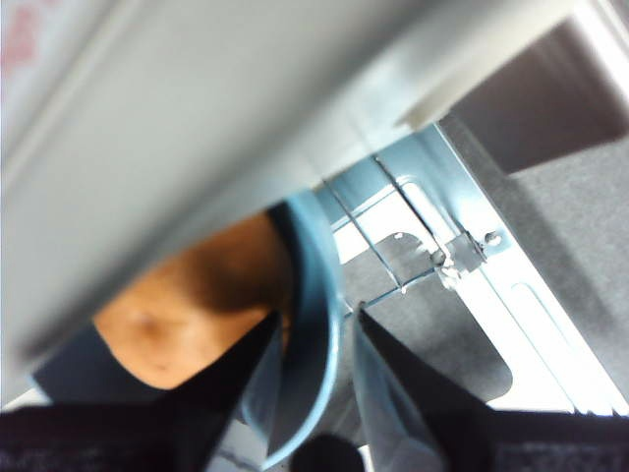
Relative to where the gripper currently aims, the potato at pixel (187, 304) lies 0.04 m to the left and 0.00 m up.
